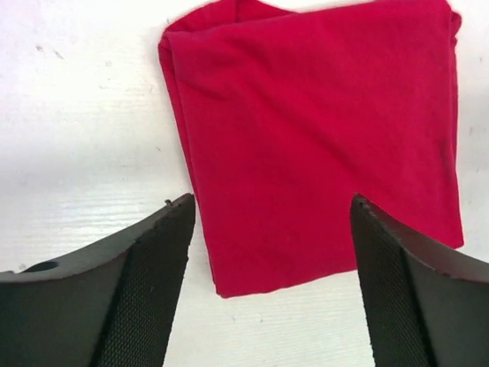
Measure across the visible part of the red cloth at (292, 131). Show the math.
Real size ≈ 22.6 cm
Edges: (186, 157), (456, 93)
Size in pixels = sqrt((456 - 186)^2 + (157 - 93)^2) = 277 px
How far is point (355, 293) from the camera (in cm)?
30.9
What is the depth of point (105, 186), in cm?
25.0
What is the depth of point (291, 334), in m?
0.298
